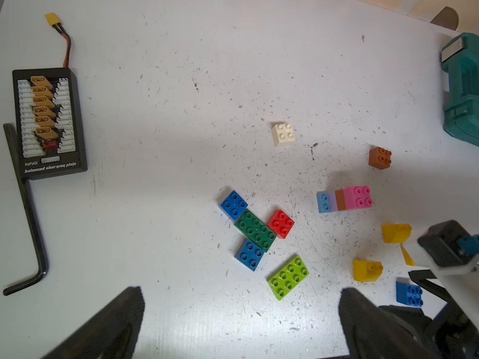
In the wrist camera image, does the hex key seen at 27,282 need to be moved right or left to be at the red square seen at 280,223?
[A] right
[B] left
A
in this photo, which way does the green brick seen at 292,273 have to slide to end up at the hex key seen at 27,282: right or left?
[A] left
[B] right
A
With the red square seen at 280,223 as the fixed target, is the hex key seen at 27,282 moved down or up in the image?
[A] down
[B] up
B
